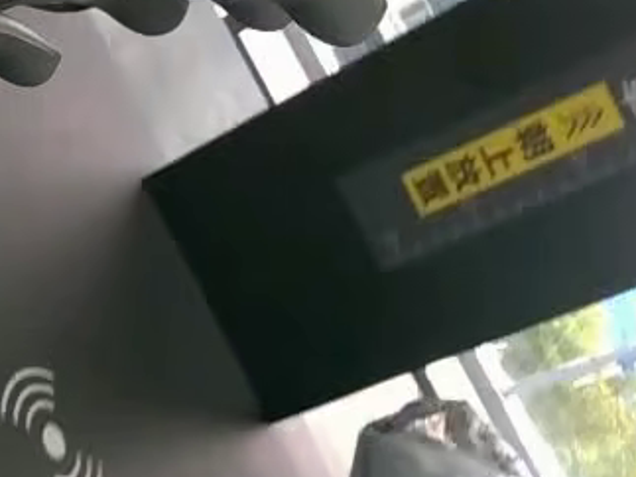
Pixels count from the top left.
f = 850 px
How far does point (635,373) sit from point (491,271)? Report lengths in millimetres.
3259
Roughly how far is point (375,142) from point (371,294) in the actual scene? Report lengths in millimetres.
75
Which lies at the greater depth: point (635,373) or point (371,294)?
point (635,373)
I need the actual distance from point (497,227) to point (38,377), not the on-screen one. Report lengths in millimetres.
220
